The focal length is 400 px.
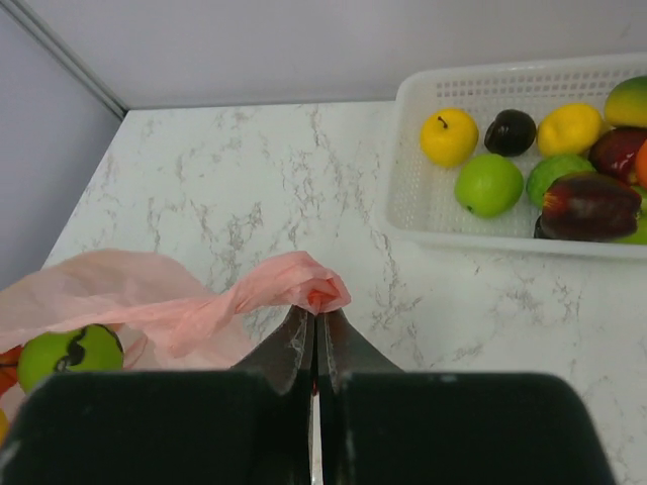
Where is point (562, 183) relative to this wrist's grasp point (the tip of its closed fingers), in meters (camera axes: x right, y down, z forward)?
(0.248, -0.082, 0.252)

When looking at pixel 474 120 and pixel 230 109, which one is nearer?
pixel 474 120

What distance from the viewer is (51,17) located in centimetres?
73.6

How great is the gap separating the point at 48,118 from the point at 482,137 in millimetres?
842

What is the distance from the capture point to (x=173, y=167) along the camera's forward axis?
2.563ft

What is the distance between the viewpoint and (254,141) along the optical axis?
743 mm

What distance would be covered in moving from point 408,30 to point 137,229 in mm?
575

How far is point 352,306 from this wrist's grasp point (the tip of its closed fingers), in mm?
401

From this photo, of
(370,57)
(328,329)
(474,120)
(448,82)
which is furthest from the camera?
(370,57)

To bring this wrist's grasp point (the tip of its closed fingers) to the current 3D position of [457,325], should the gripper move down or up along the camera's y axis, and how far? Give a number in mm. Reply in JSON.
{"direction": "down", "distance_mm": 82}

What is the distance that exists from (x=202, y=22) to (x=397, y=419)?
30.22 inches

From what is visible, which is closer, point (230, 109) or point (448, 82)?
point (448, 82)

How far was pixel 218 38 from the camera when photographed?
2.245ft

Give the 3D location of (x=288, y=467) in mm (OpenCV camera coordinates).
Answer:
(-5, 34, 60)

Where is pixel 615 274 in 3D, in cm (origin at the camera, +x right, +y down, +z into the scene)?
(34.6, 3.7, 46.1)

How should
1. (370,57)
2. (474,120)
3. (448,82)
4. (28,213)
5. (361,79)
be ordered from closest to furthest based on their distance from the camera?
1. (448,82)
2. (474,120)
3. (370,57)
4. (361,79)
5. (28,213)

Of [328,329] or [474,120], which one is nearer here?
[328,329]

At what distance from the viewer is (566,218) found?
393 mm

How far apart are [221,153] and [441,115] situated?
0.42 meters

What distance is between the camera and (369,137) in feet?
2.18

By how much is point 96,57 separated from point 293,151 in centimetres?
48.1

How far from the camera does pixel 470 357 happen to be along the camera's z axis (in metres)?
0.47

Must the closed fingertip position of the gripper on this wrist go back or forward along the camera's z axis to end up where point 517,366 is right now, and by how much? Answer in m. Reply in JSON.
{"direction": "forward", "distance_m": 0.302}

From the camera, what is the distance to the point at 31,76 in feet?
2.53

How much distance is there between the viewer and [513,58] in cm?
58.0

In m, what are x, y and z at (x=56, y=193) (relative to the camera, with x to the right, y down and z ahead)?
(-0.572, -0.107, 0.842)
